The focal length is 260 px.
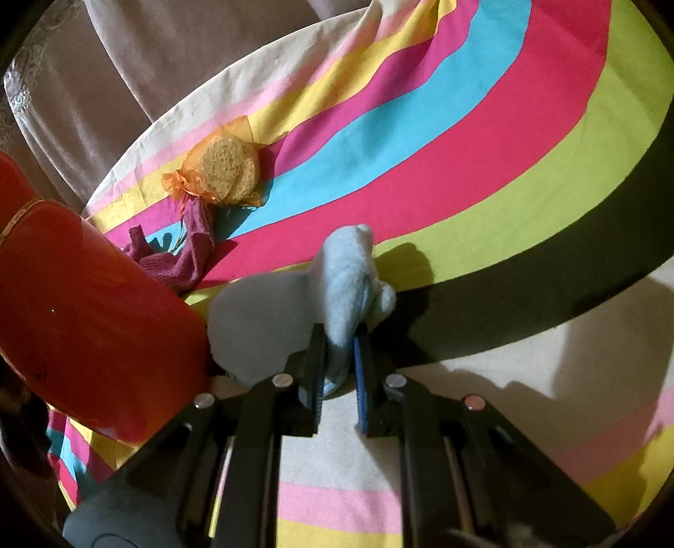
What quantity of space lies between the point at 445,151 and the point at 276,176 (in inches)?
7.03

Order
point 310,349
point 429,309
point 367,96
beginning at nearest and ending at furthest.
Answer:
point 310,349, point 429,309, point 367,96

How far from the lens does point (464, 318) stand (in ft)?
0.386

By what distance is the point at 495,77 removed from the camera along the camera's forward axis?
12.7cm

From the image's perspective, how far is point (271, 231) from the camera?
0.236m

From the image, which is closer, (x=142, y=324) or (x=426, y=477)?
(x=426, y=477)

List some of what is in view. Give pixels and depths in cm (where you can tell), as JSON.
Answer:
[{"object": "light blue plush toy", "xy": [346, 274], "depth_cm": 11.5}, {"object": "red plastic bin", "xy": [88, 321]}, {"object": "orange mesh bag", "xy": [223, 171]}, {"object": "striped sheet", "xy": [484, 138], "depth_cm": 14.4}]

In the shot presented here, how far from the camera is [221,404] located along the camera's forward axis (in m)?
0.070

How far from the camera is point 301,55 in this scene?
0.701ft

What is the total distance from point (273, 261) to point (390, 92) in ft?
0.612

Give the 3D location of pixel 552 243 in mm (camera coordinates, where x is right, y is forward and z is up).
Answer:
(114, 104, 12)

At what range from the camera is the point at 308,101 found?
0.237 meters

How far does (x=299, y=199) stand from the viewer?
24.6 cm

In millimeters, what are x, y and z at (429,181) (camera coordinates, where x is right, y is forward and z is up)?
(65, 173, 61)

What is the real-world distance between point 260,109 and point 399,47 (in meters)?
0.169

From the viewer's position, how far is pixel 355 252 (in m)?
0.123

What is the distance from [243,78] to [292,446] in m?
0.357

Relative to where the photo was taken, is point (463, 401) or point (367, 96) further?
point (367, 96)
